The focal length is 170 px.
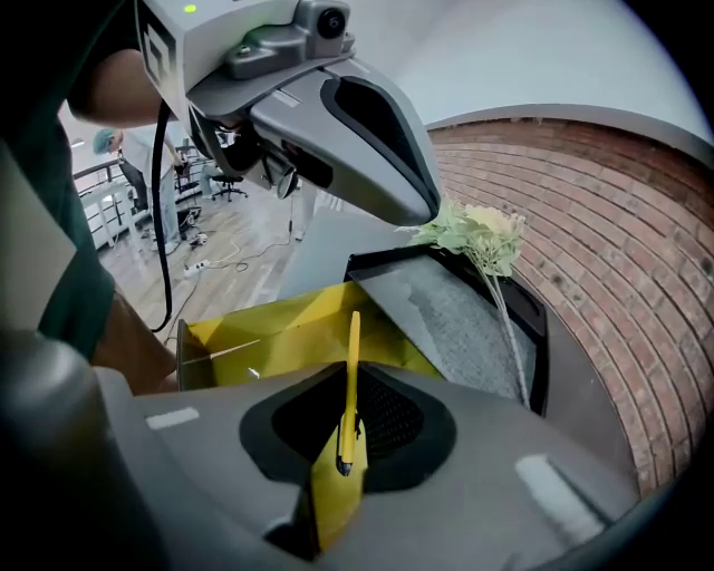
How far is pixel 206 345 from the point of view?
11.4 centimetres

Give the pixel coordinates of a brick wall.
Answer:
(626, 279)

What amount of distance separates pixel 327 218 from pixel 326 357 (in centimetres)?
38.3

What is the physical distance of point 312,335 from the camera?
6.52 inches

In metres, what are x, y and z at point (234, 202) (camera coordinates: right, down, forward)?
(-2.139, -1.390, 2.478)

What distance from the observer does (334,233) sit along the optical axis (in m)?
0.366

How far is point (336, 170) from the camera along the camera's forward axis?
2.66 inches

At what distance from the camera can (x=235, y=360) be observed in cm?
12.7

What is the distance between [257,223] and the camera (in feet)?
6.466

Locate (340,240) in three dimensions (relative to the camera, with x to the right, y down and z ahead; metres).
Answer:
(-0.030, -0.084, 0.344)

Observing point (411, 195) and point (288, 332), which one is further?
point (288, 332)

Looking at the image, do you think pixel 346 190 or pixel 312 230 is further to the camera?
pixel 312 230

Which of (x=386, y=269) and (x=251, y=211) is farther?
(x=251, y=211)

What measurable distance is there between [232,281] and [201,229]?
1.250 meters

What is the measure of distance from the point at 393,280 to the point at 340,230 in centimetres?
24.8

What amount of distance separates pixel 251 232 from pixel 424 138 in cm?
219.6

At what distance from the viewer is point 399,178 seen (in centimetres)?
7.2

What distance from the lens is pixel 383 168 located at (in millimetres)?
68
